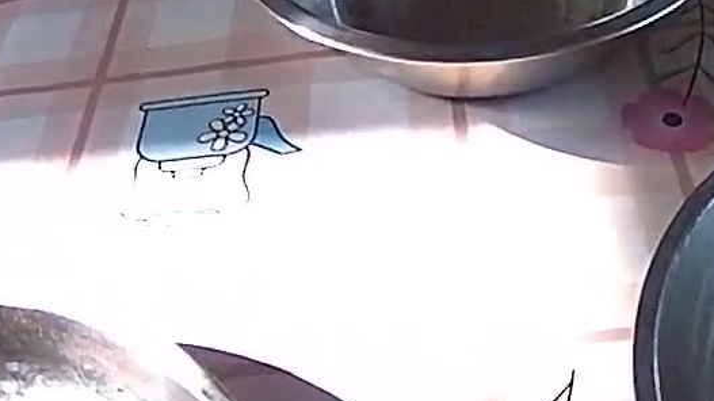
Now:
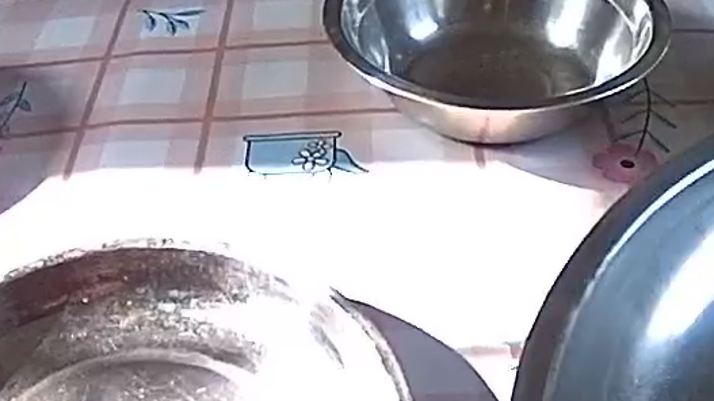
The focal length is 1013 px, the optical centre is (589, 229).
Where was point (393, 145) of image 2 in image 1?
[339, 106]
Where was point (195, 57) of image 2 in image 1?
out of view
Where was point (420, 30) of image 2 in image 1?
out of view
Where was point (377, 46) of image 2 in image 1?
out of view
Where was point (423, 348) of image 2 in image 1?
out of view
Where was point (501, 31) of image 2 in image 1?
out of view
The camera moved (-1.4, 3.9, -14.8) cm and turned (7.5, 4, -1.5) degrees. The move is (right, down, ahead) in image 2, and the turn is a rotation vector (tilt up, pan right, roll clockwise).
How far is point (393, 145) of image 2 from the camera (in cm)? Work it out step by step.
Match in image 1: (339, 106)
Lens distortion: small
Corrected for the turn = (339, 106) rotated by (-7.5, -4, 1.5) degrees = (266, 231)
Disparity in x = 266 - 393 = -127 px
Pixels from centre = 266 - 589 = -323 px
Depth = (focal length × move right - pixels from centre × move ahead) / disparity = (1013 × (-1.4) - (-323) × (-14.8)) / (-127) = (-1418.2 - 4780.4) / (-127) = -6198.6 / (-127) = 48.8 cm
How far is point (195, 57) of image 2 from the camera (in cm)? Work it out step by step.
Match in image 1: out of view, so can't triangulate
Depth by eye ≈ 52.7 cm
